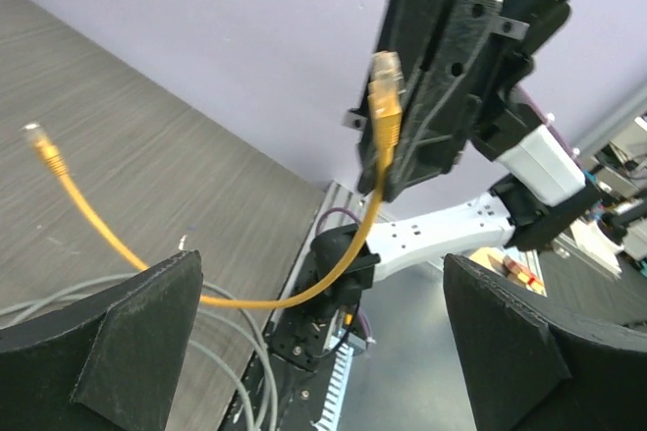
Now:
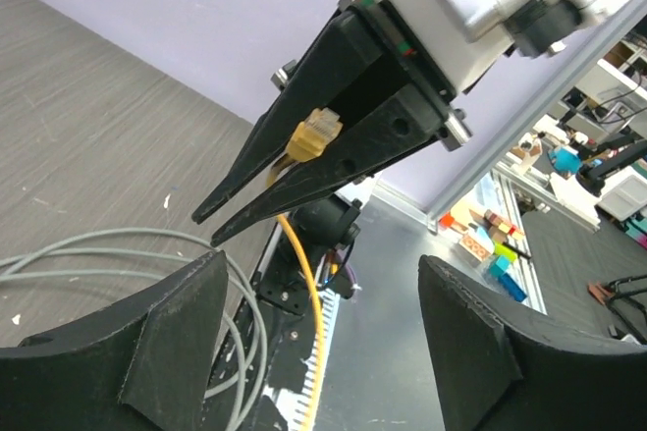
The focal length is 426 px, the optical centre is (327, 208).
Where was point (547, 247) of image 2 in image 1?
[560, 284]
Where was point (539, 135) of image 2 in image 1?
hidden
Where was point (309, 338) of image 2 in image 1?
[320, 397]
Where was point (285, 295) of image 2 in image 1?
[297, 349]
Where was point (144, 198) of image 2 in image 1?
[160, 239]
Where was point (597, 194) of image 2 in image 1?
[618, 243]
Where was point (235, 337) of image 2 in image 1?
[243, 395]
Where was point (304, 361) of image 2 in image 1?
[314, 424]
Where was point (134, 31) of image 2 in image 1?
[161, 61]
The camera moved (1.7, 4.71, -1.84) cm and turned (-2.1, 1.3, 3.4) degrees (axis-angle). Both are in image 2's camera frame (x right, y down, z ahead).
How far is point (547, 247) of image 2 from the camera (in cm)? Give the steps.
Match in image 1: (560, 284)
Lens distortion: small
Without the rotation = (560, 284) rotated by (2.1, -1.3, -3.4) degrees = (550, 254)
Shift in y = 254 - 247 = 7 px, too small to triangulate
Depth by eye: about 313.1 cm
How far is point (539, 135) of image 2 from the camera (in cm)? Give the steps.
Match in image 1: hidden, so can't triangulate
Depth by eye: about 126.0 cm
